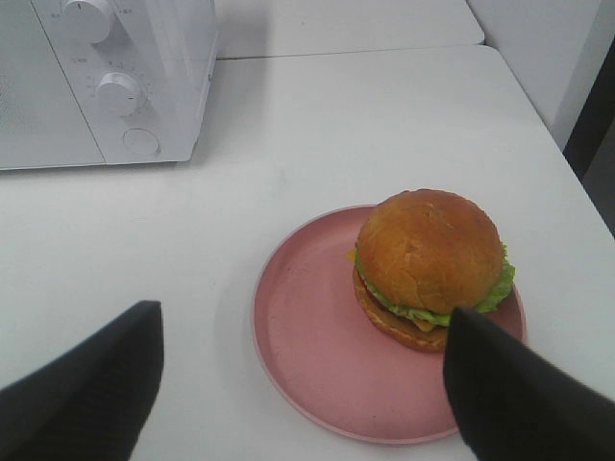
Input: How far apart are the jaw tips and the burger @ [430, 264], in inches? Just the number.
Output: 8
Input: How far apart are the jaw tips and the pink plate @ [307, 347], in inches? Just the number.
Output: 10
